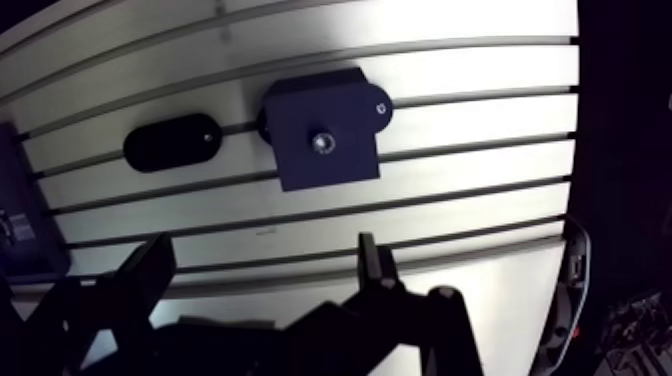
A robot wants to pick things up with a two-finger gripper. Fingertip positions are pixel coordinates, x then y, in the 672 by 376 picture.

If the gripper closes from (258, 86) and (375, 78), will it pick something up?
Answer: Yes

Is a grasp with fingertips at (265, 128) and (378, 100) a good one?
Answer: Yes

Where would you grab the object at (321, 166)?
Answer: [[266, 137], [381, 120]]

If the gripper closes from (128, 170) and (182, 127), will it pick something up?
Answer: No

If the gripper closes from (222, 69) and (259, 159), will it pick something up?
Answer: No

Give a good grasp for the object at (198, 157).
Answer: [[144, 102], [181, 184]]

